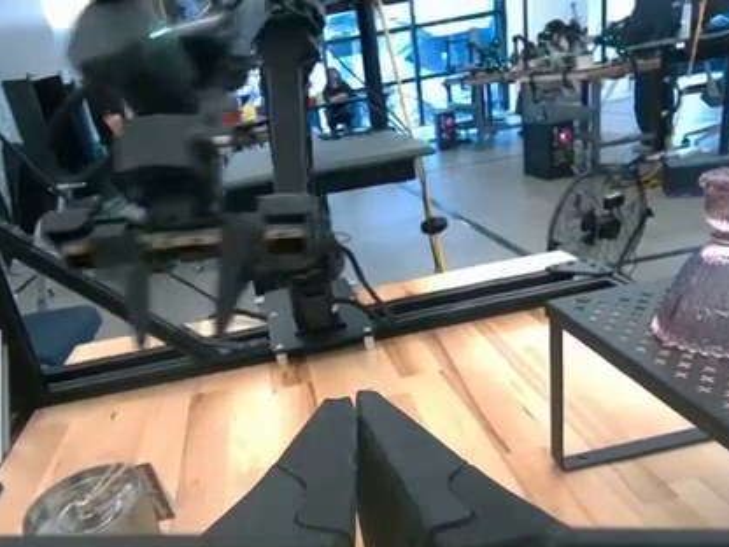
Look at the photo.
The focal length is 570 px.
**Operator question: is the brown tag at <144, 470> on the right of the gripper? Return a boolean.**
false

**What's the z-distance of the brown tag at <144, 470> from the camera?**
approximately 387 millimeters

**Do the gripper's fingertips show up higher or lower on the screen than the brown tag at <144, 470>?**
higher

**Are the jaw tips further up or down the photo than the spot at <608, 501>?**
up

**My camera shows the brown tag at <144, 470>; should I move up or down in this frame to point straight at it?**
down

